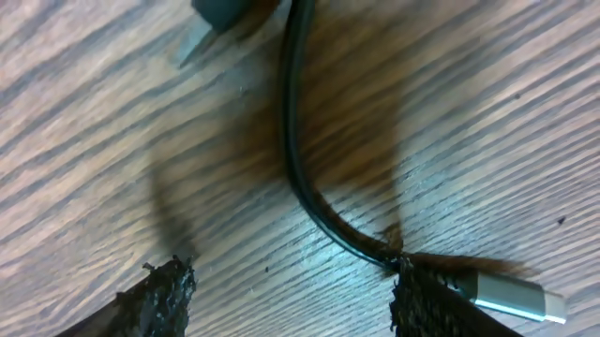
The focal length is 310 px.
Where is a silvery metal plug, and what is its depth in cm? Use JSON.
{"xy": [511, 299], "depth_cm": 9.6}
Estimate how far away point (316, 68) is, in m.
0.075
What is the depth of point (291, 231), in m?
0.095
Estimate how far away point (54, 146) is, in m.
0.086
